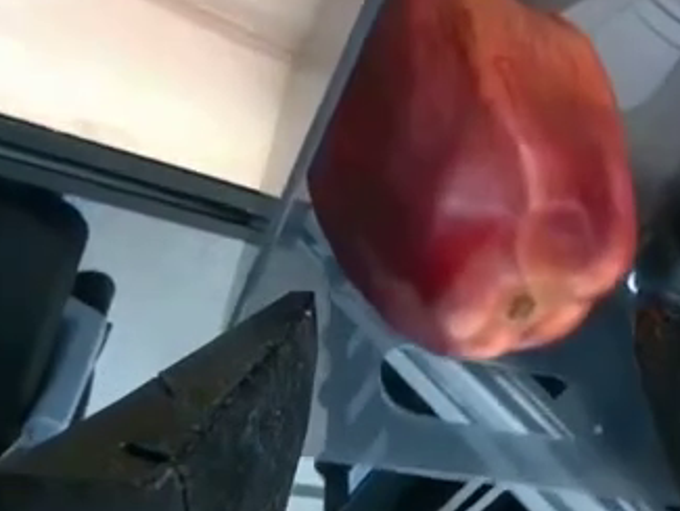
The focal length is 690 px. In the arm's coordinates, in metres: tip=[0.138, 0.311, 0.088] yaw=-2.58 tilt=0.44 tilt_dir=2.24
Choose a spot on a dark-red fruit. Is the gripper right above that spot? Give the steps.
Dark-red fruit: pixel (484, 160)
Where the gripper would land: (482, 224)
Gap right in the image ≈ 0.001 m
Gap up in the image ≈ 0.009 m
Image right, in the arm's axes = (cos(yaw), sin(yaw)) = (cos(-2.58), sin(-2.58)) = (-0.846, -0.533)
Image up, in the arm's axes = (-sin(yaw), cos(yaw)) = (0.533, -0.846)
Move = gap right * image right + gap up * image up = 0.001 * (-0.846, -0.533) + 0.009 * (0.533, -0.846) = (0.004, -0.008) m
Target = tip + move = (0.138, 0.311) + (0.004, -0.008) = (0.142, 0.303) m
Length of the move = sqrt(0.004^2 + (-0.008)^2) = 0.009 m
Lined up (within 0.02 m)? 0.009 < 0.02, so yes
